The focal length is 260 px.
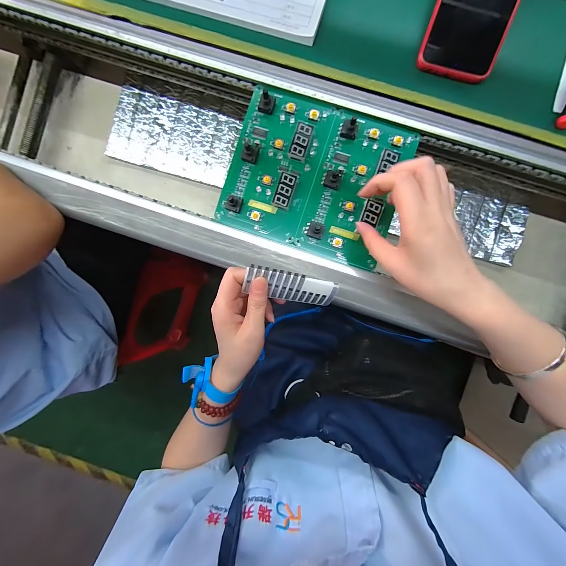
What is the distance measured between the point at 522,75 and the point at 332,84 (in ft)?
0.68

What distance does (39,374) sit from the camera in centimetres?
42.4

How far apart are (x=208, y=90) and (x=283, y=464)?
451mm

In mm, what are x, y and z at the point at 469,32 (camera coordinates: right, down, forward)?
(196, -264, 274)

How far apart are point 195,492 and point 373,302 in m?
0.27

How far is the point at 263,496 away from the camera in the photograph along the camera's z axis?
22.6 centimetres

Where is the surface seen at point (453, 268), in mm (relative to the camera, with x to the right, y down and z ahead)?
(136, -12, 207)

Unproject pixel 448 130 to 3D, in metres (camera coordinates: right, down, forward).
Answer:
(0.185, -0.170, 0.291)

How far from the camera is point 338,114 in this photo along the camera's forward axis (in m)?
0.30

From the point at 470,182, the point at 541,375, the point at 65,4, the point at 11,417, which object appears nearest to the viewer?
the point at 541,375

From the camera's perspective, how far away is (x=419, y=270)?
0.21 meters

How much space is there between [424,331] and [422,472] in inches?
5.44

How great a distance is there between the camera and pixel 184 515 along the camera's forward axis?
22.0 centimetres

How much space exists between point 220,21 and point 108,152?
9.71 inches

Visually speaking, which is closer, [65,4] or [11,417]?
[65,4]

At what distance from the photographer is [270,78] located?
0.973 ft

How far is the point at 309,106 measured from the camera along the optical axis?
0.30 meters

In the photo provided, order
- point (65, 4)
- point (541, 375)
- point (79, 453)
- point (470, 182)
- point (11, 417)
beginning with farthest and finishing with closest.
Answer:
point (79, 453), point (11, 417), point (470, 182), point (65, 4), point (541, 375)

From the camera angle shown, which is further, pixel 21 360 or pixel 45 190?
pixel 21 360

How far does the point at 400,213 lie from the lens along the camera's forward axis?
20.5cm

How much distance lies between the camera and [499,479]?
210 mm

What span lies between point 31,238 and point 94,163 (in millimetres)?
217

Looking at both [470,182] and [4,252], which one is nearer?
[4,252]
